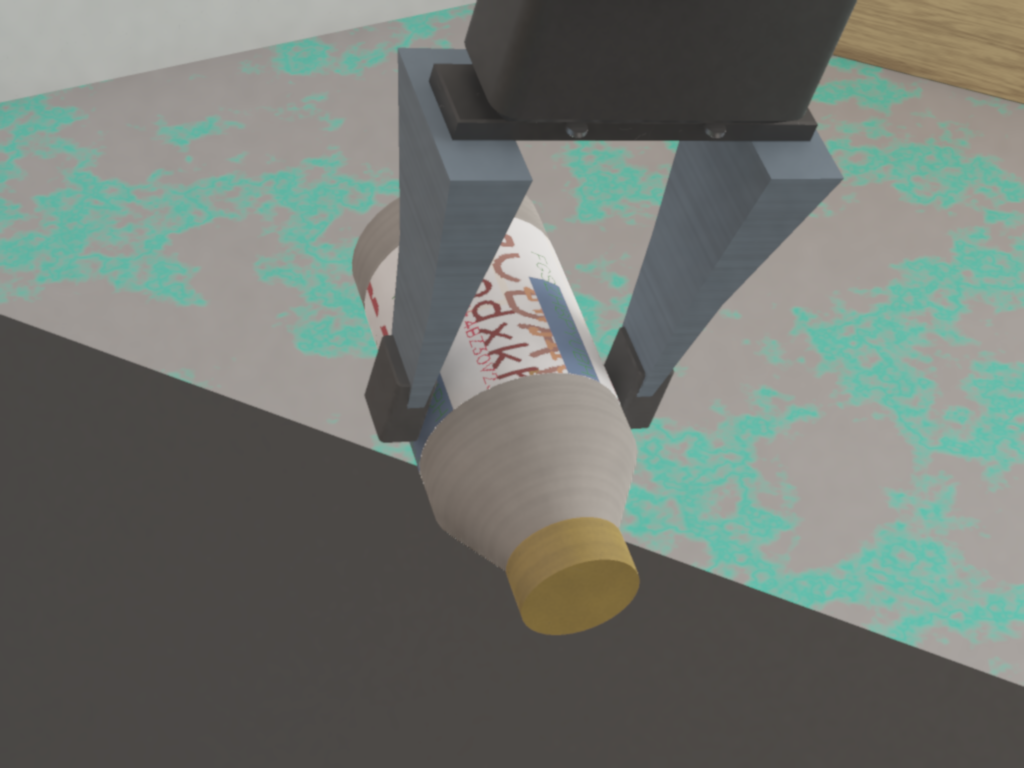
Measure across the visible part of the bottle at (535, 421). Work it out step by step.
Physical span: about 5.3 cm
Edge pixels: (419, 471), (612, 388)
Apparent span = sqrt((612 - 419)^2 + (471 - 388)^2) = 210 px
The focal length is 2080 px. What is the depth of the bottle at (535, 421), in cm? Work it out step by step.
Depth = focal length * physical span / apparent span = 2080 * 5.3 / 210 = 52.5 cm
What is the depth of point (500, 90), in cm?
43.6
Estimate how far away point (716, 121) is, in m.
0.46
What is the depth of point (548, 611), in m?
0.50
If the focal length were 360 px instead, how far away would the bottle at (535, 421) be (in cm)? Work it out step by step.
Depth = focal length * physical span / apparent span = 360 * 5.3 / 210 = 9.1 cm
